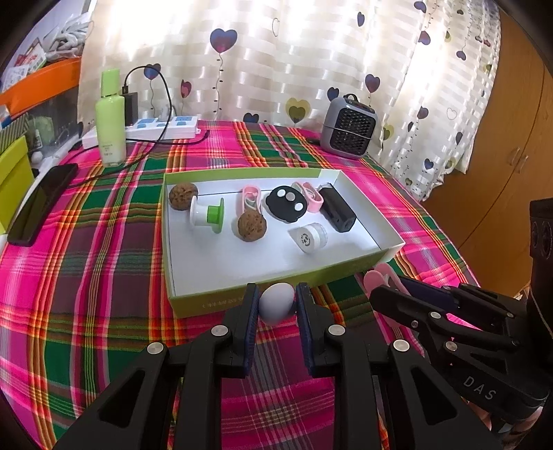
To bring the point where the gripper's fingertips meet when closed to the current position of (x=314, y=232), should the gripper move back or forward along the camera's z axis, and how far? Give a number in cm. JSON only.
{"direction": "forward", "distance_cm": 6.9}

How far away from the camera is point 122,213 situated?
0.631 feet

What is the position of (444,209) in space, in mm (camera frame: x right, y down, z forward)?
(835, -129, 813)

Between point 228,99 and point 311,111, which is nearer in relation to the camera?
point 228,99

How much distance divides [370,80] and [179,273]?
28.51 inches

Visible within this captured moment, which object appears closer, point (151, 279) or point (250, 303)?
point (250, 303)

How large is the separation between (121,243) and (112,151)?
0.174 m

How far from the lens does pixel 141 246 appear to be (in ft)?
0.567

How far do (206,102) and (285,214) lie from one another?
1.336 ft

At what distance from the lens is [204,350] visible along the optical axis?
6.7 centimetres

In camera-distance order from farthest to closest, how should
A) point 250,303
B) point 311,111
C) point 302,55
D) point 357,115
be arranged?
1. point 311,111
2. point 302,55
3. point 357,115
4. point 250,303

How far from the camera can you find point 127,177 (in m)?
0.238

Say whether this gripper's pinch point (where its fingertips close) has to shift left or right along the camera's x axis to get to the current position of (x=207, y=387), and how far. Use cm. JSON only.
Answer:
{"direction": "left", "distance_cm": 2.1}

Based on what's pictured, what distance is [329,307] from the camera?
0.582 feet

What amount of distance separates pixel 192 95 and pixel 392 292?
0.549m

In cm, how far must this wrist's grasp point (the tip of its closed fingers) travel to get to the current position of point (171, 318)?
8.4

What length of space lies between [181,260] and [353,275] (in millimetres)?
170

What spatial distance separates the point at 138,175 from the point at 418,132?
3.226ft

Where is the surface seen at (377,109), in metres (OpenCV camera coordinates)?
(0.320, -0.400, 0.536)

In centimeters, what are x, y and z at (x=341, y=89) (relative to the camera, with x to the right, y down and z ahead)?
(18.8, -41.7, 48.8)

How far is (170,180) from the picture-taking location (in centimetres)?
20.7

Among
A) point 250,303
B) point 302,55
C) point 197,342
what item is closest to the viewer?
point 197,342

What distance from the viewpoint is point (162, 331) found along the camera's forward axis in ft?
0.425

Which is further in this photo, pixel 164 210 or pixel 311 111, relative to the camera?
pixel 311 111

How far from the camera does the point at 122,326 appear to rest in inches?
4.74

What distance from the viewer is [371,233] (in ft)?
0.851

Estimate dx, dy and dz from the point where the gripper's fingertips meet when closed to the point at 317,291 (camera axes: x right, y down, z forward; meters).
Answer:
(0.038, 0.017, 0.057)
